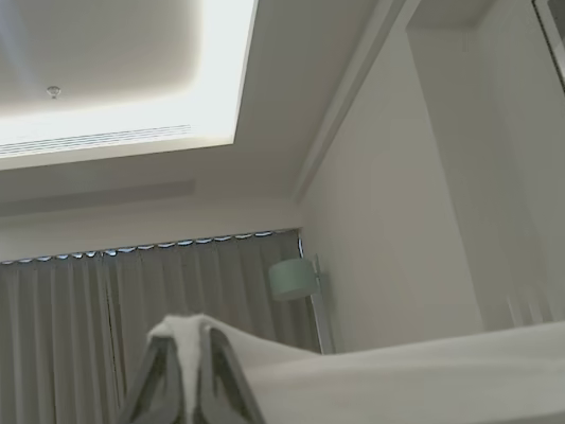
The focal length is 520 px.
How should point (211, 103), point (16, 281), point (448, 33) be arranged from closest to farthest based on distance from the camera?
1. point (448, 33)
2. point (211, 103)
3. point (16, 281)

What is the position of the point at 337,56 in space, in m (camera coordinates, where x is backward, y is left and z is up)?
(-2.653, -0.241, 0.712)

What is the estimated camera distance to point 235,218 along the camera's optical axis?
379.9 cm

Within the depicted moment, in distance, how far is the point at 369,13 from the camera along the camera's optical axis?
2.445 metres

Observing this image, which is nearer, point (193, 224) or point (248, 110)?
point (248, 110)

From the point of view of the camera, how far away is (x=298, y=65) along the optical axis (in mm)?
2649

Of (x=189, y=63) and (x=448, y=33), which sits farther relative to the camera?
(x=189, y=63)

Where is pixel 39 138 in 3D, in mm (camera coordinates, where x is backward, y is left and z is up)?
(-2962, 1416, 448)

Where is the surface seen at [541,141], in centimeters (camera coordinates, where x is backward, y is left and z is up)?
(-195.5, -85.0, 22.2)

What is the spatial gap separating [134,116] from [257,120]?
2.270 feet

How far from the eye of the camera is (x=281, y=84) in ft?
9.040

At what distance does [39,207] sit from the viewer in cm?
336.3

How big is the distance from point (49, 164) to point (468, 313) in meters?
2.343

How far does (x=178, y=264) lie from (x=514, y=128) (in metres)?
2.282

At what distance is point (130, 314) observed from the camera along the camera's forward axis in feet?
11.204

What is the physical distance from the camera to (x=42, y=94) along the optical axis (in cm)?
264.7

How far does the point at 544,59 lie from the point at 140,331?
8.462 feet

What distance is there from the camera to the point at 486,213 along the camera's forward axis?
1978 millimetres

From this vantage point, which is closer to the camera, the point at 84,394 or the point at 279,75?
the point at 279,75

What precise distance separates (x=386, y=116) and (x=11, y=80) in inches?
70.28

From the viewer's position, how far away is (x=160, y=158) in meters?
3.141

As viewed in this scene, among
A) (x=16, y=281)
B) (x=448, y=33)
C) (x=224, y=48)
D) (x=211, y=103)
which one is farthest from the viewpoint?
(x=16, y=281)

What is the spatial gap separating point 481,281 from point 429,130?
595mm
